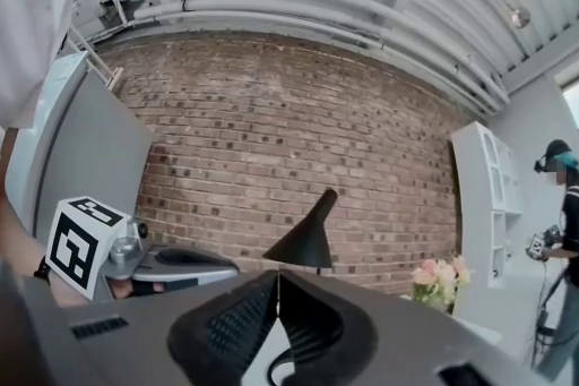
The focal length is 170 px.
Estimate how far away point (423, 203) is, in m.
0.96
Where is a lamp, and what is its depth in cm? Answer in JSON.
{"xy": [305, 246], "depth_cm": 31.8}
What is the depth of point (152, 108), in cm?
88.8
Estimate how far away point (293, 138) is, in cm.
94.0
